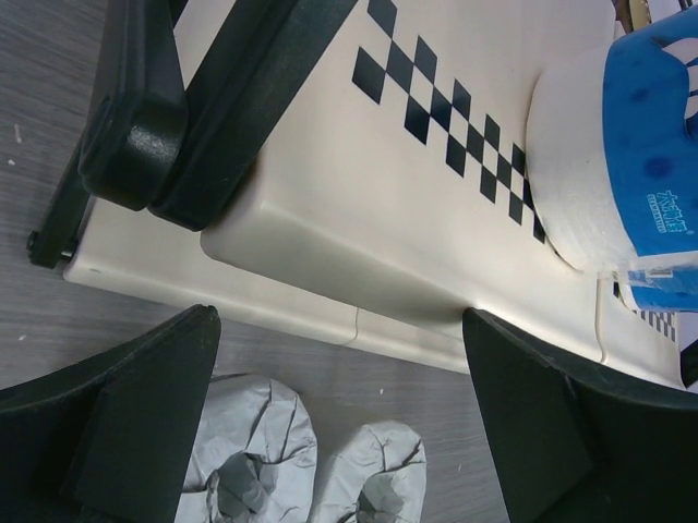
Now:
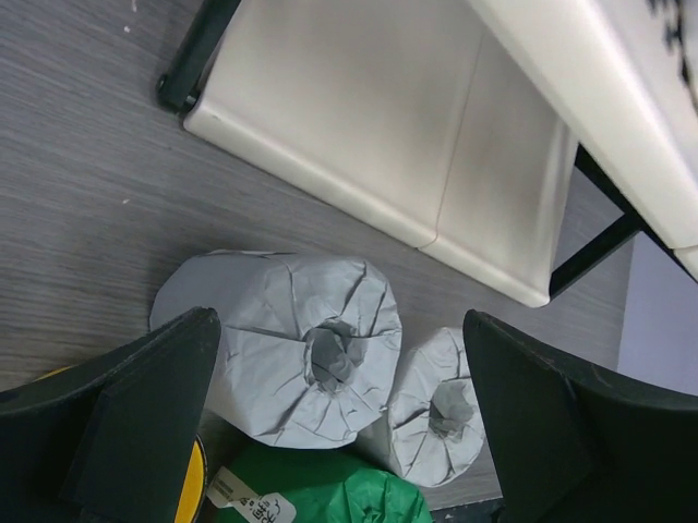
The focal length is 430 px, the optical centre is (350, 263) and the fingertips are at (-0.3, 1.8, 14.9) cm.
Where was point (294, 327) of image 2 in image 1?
[195, 474]
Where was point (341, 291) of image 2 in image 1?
[245, 423]
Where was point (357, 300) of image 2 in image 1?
[263, 428]
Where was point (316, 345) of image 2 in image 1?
[230, 473]
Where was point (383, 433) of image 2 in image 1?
out of view
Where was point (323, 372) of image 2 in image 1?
[236, 503]
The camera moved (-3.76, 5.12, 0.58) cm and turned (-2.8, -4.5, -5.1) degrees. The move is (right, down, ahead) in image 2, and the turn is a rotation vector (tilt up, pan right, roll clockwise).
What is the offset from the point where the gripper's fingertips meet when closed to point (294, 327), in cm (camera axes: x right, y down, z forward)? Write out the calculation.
Same point in image 1: (195, 474)
Lens distortion: small
Without the rotation = (195, 474) rotated by (2.8, 4.5, 5.1) degrees = (219, 431)
Shift in y = 431 - 327 = 104 px
Pixels from centre = 431 - 263 = 168 px
Depth = (focal length * move down - pixels from centre * move ahead) / shift = (430 * 5.12 - 168 * 0.58) / 104 = (2201.6 - 97.44) / 104 = 2104.16 / 104 = 20.2 cm
Right of the camera = (x - centre x) * depth / focal length = (294 - 350) * 20.2 / 430 = -2.6 cm
Down from the camera = (y - centre y) * depth / focal length = (327 - 263) * 20.2 / 430 = 3.0 cm
From the fingertips = (right, down, depth) - fingertips = (-2.6, 3.0, 20.2) - (-0.3, 1.8, 14.9) = (-2.3, 1.2, 5.3) cm
Between the fingers? no
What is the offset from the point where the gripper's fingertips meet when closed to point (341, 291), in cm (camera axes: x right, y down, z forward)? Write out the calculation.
Same point in image 1: (245, 423)
Lens distortion: small
Without the rotation = (245, 423) rotated by (2.8, 4.5, 5.1) degrees = (269, 389)
Shift in y = 389 - 291 = 98 px
Pixels from centre = 389 - 263 = 126 px
Depth = (focal length * move down - pixels from centre * move ahead) / shift = (430 * 5.12 - 126 * 0.58) / 98 = (2201.6 - 73.08) / 98 = 2128.52 / 98 = 21.7 cm
Right of the camera = (x - centre x) * depth / focal length = (341 - 350) * 21.7 / 430 = -0.5 cm
Down from the camera = (y - centre y) * depth / focal length = (291 - 263) * 21.7 / 430 = 1.4 cm
From the fingertips = (right, down, depth) - fingertips = (-0.5, 1.4, 21.7) - (-0.3, 1.8, 14.9) = (-0.2, -0.4, 6.8) cm
Between the fingers? no
